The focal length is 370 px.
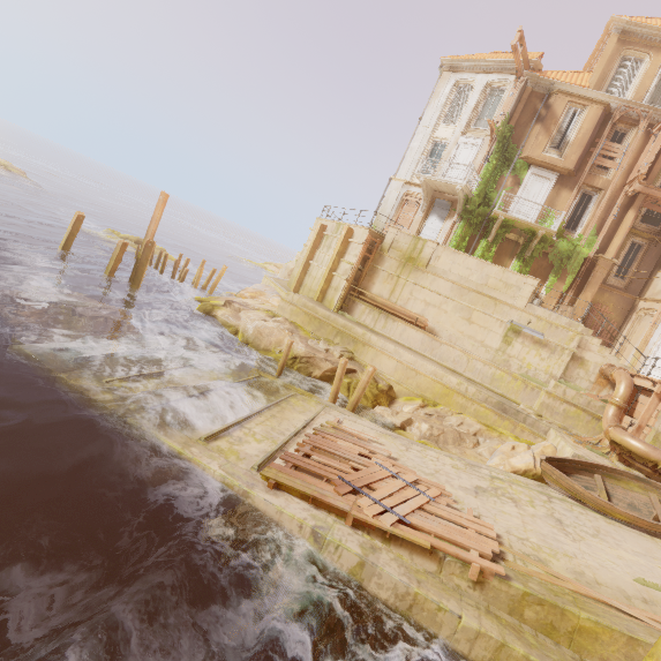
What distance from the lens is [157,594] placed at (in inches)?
241

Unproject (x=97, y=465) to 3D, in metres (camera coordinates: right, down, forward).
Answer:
(-4.97, 2.88, 8.10)

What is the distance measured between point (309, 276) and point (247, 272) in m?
32.2

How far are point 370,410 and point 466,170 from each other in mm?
15064

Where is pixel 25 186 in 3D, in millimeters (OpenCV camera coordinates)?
(-33259, -15832, 40881)

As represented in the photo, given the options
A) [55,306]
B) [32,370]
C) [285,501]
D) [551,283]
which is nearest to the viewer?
[285,501]

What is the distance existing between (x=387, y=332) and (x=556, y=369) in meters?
8.16

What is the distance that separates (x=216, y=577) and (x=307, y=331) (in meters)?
13.8

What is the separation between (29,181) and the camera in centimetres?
4228

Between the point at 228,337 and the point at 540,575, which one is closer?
the point at 540,575

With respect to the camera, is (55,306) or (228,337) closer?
(55,306)

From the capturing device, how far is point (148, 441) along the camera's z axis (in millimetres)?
8657

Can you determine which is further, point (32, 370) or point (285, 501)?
point (32, 370)

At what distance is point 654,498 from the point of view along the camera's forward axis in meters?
11.4

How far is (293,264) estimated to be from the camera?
57.4 m

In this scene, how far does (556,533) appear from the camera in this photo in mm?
9370

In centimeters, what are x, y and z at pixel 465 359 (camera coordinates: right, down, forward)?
(673, 141, 1819)

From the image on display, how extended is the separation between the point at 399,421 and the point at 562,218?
48.1ft

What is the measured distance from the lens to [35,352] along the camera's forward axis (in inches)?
399

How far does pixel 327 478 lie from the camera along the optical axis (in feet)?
29.6

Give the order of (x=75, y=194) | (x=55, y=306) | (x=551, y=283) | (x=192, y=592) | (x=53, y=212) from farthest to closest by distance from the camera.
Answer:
(x=75, y=194) → (x=53, y=212) → (x=551, y=283) → (x=55, y=306) → (x=192, y=592)

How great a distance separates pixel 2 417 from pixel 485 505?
39.4 feet

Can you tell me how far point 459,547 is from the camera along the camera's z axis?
775cm
